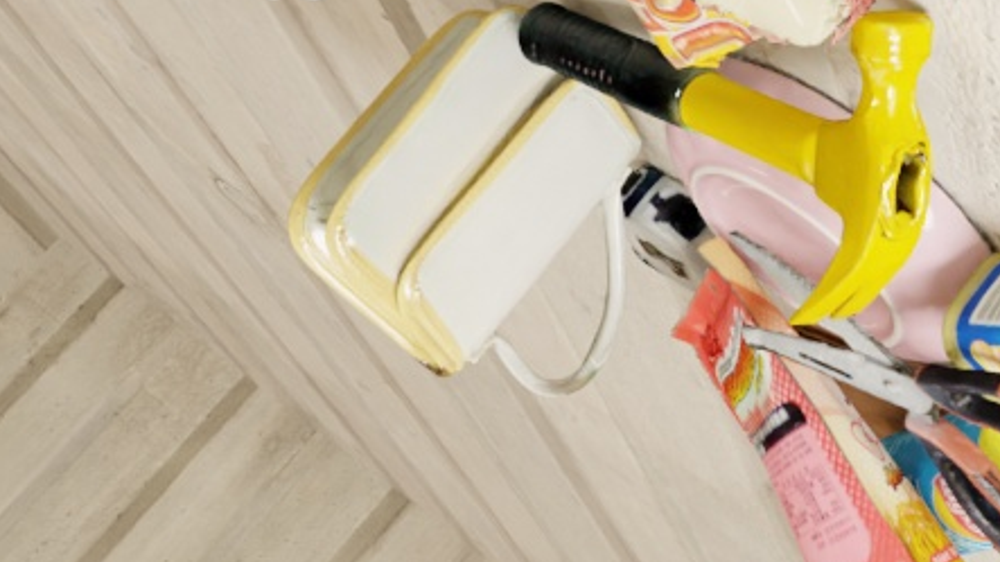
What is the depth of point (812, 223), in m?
0.92
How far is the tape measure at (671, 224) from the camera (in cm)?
110.3
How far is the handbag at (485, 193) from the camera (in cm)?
103.7
